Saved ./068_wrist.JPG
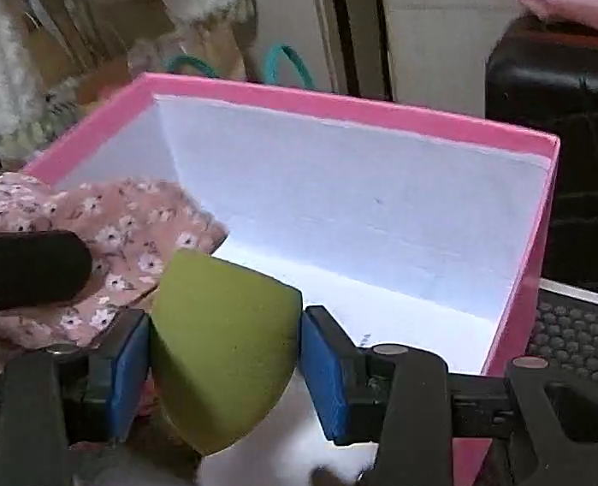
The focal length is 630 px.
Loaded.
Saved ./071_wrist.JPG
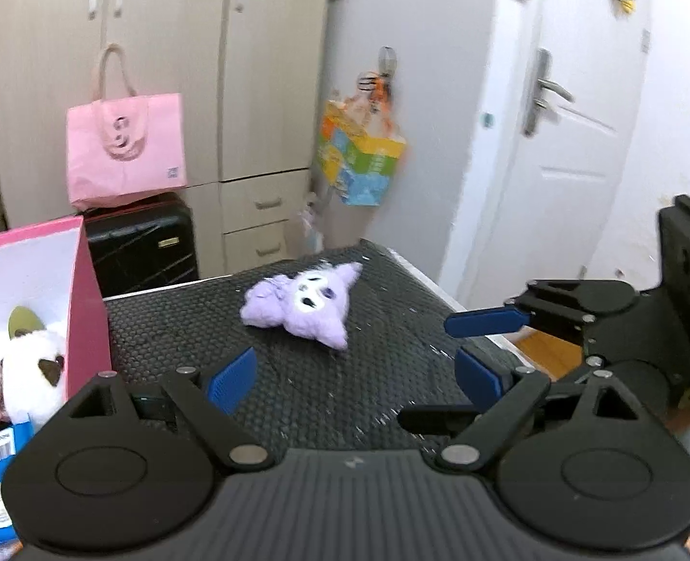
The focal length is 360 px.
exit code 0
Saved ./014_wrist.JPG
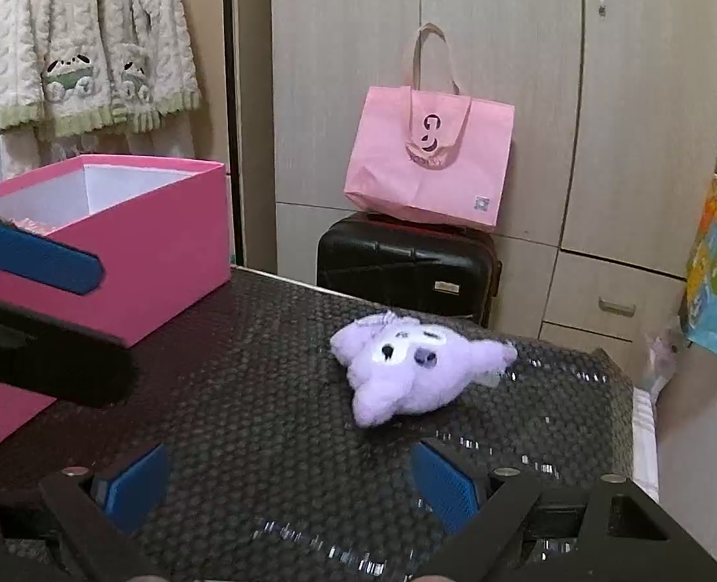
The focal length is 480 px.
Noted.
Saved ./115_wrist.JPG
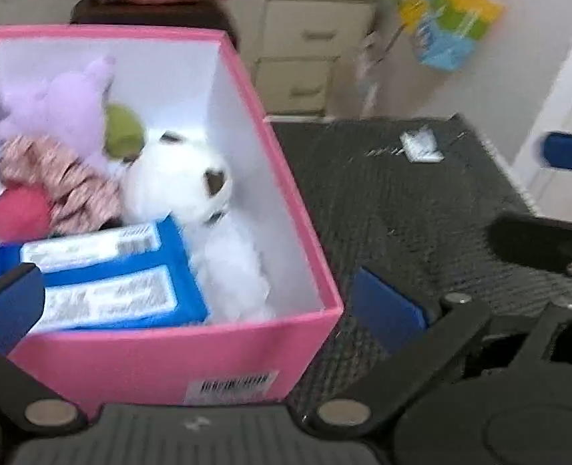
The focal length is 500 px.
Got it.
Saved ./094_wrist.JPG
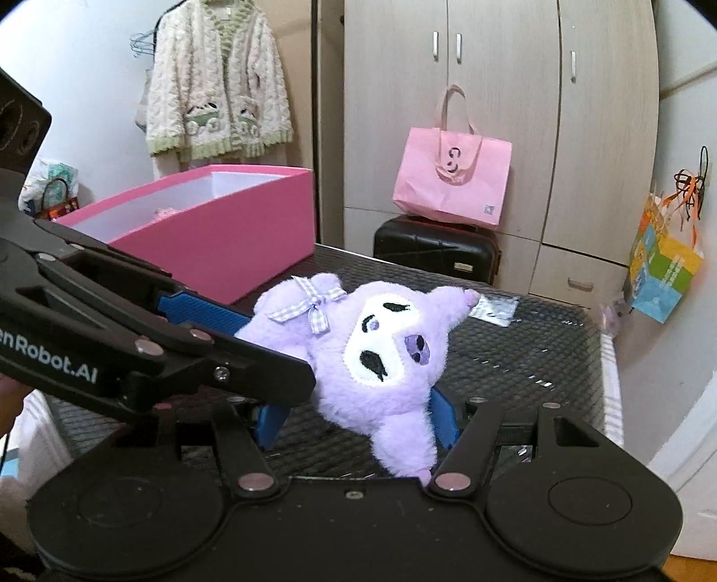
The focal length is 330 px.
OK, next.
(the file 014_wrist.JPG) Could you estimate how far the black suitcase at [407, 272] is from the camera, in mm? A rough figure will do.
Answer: About 928 mm.
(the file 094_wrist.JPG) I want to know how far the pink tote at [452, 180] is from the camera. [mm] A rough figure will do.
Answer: I'd estimate 849 mm.
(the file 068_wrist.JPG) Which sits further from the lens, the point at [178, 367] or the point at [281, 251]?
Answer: The point at [281, 251] is more distant.
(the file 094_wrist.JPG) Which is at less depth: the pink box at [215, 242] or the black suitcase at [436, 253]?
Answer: The pink box is closest.
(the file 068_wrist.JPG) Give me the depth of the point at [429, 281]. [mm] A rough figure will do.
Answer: Somewhere near 299 mm.
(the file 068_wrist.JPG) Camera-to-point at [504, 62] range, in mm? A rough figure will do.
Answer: 757 mm, roughly.
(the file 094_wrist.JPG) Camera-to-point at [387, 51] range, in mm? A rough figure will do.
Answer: 820 mm, roughly.
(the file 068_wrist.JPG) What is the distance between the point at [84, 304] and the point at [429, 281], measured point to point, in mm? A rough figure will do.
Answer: Around 179 mm, point to point.
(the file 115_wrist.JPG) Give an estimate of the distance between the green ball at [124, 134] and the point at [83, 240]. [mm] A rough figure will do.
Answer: roughly 134 mm
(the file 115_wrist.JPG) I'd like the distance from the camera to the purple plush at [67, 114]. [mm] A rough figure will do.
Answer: 366 mm, roughly.
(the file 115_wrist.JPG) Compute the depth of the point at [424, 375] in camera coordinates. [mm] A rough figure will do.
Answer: About 76 mm.
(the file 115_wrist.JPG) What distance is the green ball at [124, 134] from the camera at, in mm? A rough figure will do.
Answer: It's 402 mm away.
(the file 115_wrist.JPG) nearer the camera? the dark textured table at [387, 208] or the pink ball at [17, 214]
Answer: The pink ball is in front.
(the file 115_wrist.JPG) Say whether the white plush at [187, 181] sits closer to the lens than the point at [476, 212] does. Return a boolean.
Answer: True
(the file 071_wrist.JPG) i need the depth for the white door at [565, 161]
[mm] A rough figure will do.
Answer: About 866 mm from the camera.
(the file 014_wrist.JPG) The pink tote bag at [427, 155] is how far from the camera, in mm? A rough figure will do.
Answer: 932 mm from the camera.
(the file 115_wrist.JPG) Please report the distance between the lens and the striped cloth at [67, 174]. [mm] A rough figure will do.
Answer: Maybe 308 mm.
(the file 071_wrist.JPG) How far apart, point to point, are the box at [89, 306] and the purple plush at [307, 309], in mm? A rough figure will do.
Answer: Approximately 185 mm.
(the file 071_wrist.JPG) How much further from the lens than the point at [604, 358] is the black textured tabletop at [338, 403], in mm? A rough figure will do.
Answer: About 132 mm.
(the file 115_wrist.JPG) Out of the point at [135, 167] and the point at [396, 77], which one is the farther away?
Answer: The point at [396, 77] is more distant.
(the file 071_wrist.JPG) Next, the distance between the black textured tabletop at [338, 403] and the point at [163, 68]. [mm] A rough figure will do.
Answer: Around 951 mm, point to point.
